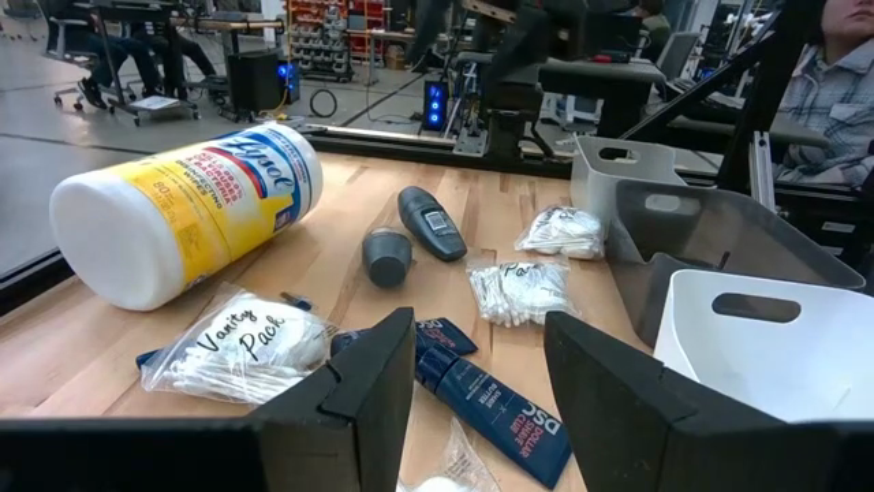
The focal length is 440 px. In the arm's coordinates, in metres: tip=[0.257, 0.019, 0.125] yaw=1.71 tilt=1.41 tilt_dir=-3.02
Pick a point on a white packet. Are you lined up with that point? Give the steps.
White packet: at (241, 346)
Going straight down, the gripper lands: below the image
Error right in the image ≈ -0.124 m
Error up in the image ≈ 0.122 m
Image right, in the arm's axes = (cos(yaw), sin(yaw)) = (cos(1.71), sin(1.71)) = (-0.139, 0.990)
Image up, in the arm's axes = (-sin(yaw), cos(yaw)) = (-0.990, -0.139)
Move = error right × image right + error up × image up = -0.124 × (-0.139, 0.990) + 0.122 × (-0.990, -0.139) = (-0.104, -0.140) m
Goal = tip + move = (0.257, 0.019) + (-0.104, -0.140) = (0.153, -0.121) m
Distance to move = √((-0.104)² + (-0.140)²) = 0.174 m
Lined up (within 0.02 m)? 0.174 ≥ 0.02, so no
